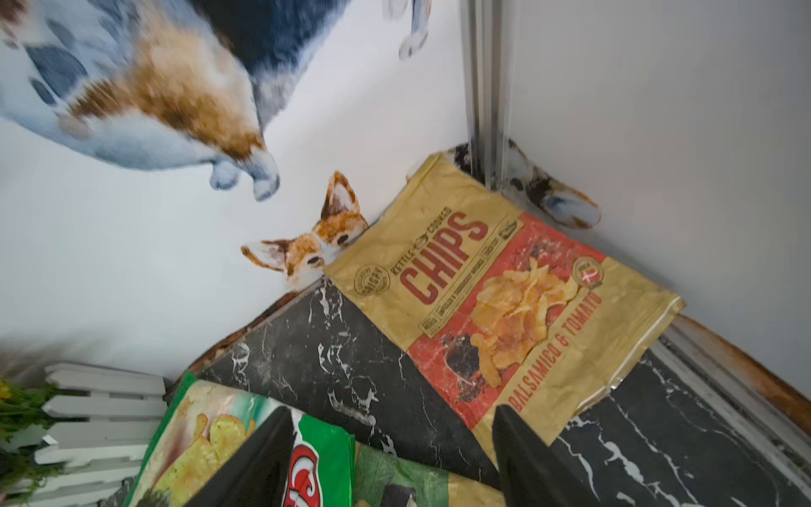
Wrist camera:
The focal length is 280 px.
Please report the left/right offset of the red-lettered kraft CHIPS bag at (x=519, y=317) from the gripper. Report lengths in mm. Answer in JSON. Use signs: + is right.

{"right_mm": 121}

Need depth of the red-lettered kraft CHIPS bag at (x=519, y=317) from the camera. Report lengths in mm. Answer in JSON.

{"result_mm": 276}

